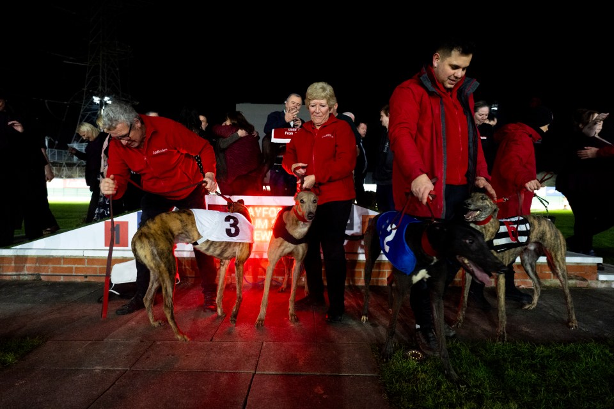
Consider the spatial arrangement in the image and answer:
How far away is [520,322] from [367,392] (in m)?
2.09

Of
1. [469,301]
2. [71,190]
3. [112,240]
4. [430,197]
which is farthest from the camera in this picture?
[71,190]

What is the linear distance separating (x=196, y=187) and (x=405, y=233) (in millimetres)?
2353

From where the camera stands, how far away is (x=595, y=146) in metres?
4.65

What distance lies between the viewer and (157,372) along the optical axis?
7.48 ft

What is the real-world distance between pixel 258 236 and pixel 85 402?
263cm

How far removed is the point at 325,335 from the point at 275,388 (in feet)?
2.93

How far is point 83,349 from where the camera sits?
260cm

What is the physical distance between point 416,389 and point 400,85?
198 cm

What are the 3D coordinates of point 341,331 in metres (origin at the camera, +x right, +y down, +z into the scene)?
(0.31, 1.15, 3.00)

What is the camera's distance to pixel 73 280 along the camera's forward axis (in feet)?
14.5

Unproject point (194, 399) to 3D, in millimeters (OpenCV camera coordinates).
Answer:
(-675, 1162, 1981)

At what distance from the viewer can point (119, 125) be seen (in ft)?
9.55

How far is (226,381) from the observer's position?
2.17 m

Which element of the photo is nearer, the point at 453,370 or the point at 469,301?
the point at 453,370

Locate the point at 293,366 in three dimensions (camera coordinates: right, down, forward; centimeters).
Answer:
(-9, 116, 237)

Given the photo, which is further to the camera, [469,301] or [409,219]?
[469,301]

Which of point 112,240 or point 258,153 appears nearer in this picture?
point 112,240

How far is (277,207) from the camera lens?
435 cm

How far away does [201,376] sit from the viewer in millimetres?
2232

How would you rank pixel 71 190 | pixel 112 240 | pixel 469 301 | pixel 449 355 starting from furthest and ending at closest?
pixel 71 190, pixel 469 301, pixel 112 240, pixel 449 355

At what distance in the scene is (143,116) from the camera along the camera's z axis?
3279 millimetres

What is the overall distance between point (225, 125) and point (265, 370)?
3.62 m
